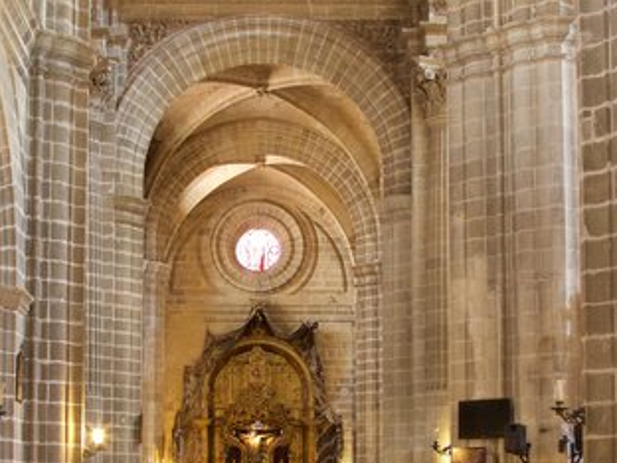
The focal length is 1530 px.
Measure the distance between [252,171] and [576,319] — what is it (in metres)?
28.7

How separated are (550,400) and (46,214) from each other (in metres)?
8.66

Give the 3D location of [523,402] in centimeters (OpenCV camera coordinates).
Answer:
(287, 230, 2052)

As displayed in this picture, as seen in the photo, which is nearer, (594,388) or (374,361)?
(594,388)

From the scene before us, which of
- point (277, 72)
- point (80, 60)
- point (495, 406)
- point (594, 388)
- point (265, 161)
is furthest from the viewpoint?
point (265, 161)

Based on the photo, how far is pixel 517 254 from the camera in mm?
20959

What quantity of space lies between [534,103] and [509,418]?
4.32 m

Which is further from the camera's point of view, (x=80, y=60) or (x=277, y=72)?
(x=277, y=72)

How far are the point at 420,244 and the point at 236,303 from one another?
20149 millimetres

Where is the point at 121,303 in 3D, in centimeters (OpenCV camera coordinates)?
(-437, 169, 3567)

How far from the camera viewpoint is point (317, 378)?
4803cm

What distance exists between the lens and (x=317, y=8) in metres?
31.3

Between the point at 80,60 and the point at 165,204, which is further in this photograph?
the point at 165,204

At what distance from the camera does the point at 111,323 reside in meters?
33.2

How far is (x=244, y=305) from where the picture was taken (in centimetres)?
4928

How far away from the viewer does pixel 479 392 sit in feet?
69.5

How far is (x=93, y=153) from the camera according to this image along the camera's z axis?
99.2 feet

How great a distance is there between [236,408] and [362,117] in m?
15.6

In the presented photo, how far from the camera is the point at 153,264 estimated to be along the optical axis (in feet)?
142

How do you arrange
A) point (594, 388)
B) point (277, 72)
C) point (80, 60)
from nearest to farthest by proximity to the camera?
point (594, 388) < point (80, 60) < point (277, 72)

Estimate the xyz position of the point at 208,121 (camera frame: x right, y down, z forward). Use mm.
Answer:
(-2680, -2917, 41137)

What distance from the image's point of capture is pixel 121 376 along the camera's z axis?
115ft

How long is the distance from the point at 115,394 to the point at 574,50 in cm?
1573
